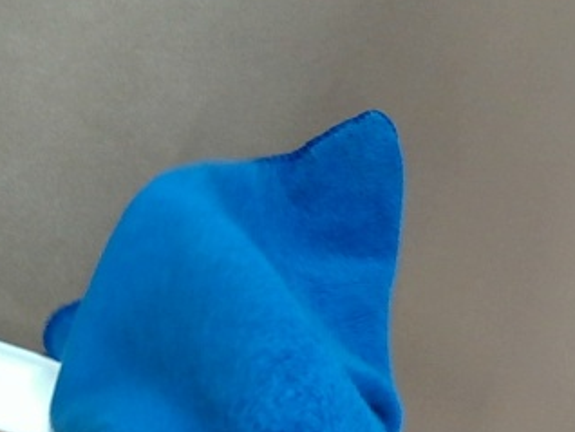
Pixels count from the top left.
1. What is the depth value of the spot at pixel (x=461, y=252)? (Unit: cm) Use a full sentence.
Measured from the camera, the spot at pixel (x=461, y=252) is 34.4 cm away.
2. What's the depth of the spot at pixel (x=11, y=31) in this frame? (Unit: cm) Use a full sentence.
The estimated depth of the spot at pixel (x=11, y=31) from the camera is 29.5 cm.
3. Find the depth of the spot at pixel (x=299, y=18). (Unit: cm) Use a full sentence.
The estimated depth of the spot at pixel (x=299, y=18) from the camera is 33.9 cm.
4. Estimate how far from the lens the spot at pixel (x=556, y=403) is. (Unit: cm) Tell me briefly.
The spot at pixel (x=556, y=403) sits 34.5 cm from the camera.
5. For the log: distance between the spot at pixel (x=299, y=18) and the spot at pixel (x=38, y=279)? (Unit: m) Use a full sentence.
The segment joining the spot at pixel (x=299, y=18) and the spot at pixel (x=38, y=279) has a length of 0.164 m.
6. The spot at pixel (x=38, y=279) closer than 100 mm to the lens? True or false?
False.
